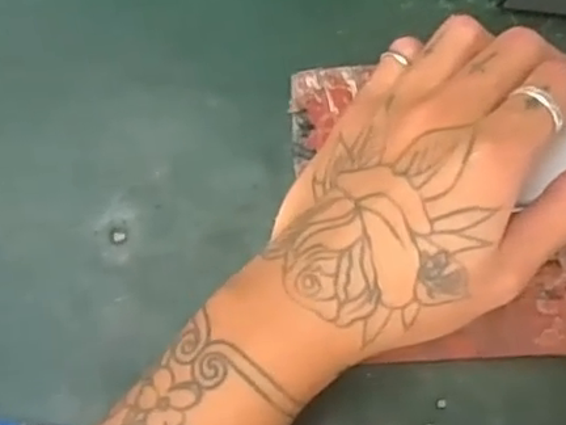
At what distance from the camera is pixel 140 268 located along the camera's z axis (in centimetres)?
36.9

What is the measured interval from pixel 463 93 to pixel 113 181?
0.18m

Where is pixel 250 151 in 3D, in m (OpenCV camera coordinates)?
(-0.016, -0.030, 0.377)

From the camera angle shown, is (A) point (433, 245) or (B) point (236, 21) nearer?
(A) point (433, 245)

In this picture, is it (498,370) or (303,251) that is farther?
(498,370)

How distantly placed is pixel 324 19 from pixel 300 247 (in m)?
0.15

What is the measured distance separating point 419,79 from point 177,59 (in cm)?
14.0

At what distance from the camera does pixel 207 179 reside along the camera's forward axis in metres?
0.38

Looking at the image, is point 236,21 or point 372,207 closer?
point 372,207

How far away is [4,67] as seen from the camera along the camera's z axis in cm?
38.3

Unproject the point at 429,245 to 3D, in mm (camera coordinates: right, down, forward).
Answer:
(51, 12, 268)

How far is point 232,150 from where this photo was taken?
0.38 metres

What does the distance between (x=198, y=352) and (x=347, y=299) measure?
60 mm

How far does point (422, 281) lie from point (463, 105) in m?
0.07

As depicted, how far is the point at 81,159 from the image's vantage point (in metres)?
0.38

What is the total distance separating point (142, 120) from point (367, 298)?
0.16m

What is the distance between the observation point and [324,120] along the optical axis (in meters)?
0.34

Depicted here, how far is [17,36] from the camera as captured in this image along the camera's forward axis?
38.5 centimetres

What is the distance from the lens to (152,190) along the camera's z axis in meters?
0.37

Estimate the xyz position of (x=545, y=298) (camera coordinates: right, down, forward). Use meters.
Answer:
(0.112, 0.037, 0.328)

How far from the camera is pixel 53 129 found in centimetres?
37.8
